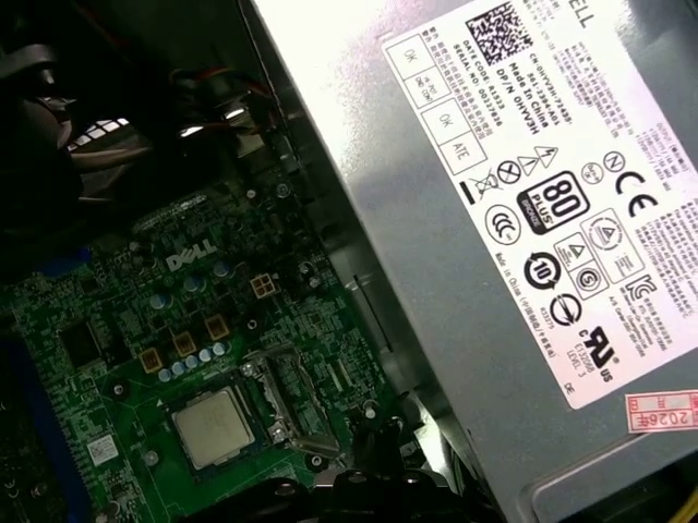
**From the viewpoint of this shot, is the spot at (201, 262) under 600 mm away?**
yep

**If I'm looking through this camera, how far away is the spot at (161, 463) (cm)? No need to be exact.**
21

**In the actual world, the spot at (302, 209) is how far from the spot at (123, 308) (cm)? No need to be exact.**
11

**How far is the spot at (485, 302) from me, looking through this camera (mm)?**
80

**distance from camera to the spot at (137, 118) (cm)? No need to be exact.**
12

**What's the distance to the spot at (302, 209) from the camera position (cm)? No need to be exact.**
23

